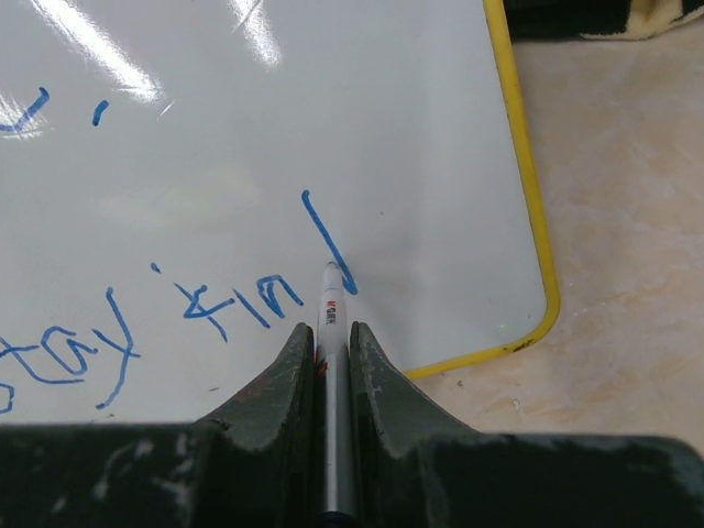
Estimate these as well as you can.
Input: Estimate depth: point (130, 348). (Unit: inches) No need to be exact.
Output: I'd estimate 9 inches.
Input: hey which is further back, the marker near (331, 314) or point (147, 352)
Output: It's point (147, 352).
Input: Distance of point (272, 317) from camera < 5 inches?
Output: nope
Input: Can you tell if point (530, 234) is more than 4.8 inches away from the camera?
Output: yep
